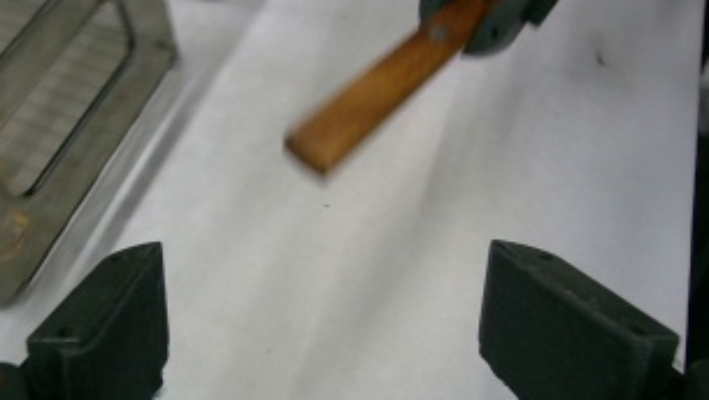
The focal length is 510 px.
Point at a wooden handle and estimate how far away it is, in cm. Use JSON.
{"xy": [324, 138], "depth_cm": 13.6}
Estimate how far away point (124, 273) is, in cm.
8.5
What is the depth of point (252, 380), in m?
0.185
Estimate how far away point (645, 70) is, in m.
0.246
